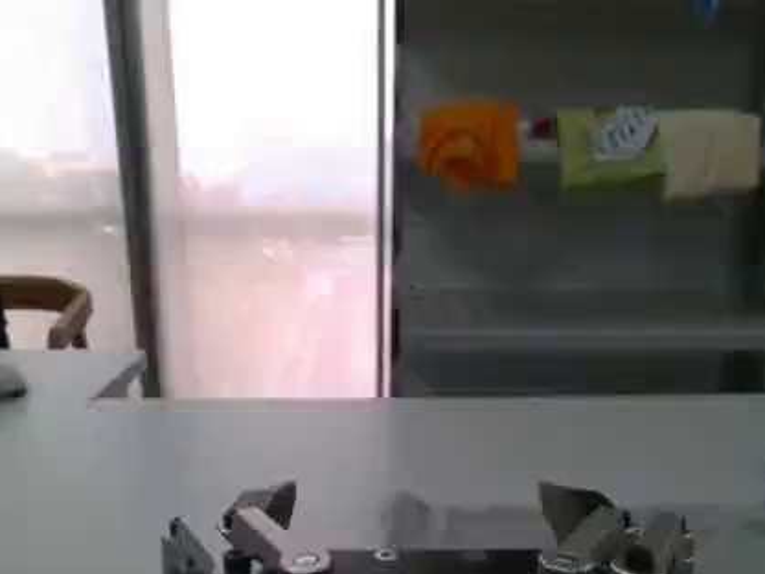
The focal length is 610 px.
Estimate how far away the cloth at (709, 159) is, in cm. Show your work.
True size ≈ 15.1 cm
Edge pixels: (709, 111), (709, 194)
Apparent size = 194 - 111 = 83 px
Depth = focal length × true size / apparent size = 610 × 15.1 / 83 = 111.0 cm
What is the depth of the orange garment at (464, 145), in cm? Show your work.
True size ≈ 17.5 cm
Edge pixels: (419, 147), (516, 144)
Apparent size = √((516 - 419)² + (147 - 144)²) = 97 px
Depth = focal length × true size / apparent size = 610 × 17.5 / 97 = 110.1 cm
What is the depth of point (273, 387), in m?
1.853
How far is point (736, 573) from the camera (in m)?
0.373
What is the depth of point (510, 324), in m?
1.231
